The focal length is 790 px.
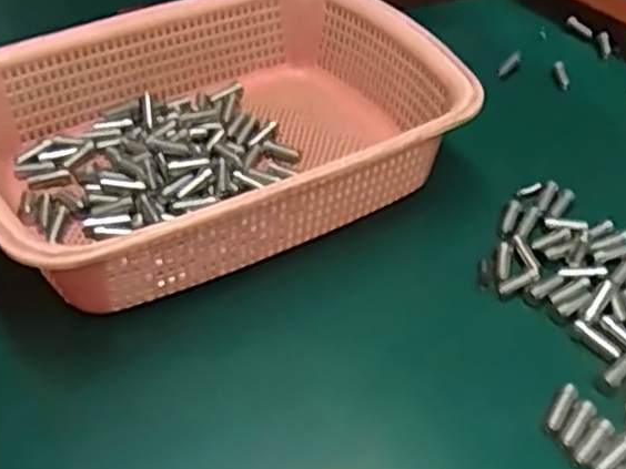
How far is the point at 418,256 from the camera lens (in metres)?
0.466

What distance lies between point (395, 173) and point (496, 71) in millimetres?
219

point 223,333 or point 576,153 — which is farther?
point 576,153

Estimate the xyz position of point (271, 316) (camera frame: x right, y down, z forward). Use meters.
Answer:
(-0.023, 0.045, 0.436)

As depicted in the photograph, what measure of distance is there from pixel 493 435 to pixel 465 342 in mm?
55

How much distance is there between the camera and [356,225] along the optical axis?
1.586 feet

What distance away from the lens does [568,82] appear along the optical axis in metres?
0.625

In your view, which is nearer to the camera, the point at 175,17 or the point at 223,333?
the point at 223,333

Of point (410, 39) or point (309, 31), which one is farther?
point (309, 31)

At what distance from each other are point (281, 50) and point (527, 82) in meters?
0.199

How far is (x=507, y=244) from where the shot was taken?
0.474 metres

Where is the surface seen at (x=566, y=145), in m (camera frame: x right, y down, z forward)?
(0.184, -0.065, 0.572)

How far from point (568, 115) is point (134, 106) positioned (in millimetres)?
325

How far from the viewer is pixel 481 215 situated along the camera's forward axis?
49.4 cm

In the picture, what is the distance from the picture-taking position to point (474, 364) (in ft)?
1.374

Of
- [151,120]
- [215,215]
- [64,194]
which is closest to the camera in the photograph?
[215,215]

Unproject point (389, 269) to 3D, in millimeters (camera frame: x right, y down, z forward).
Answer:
(44, 21, 459)

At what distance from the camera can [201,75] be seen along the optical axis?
0.590 metres

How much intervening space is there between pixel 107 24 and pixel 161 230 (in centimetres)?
21.3

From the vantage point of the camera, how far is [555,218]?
49.5 centimetres

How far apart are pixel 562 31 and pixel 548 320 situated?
33.8 cm

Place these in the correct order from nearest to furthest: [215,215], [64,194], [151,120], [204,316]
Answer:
[215,215], [204,316], [64,194], [151,120]

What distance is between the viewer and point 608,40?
0.662 metres
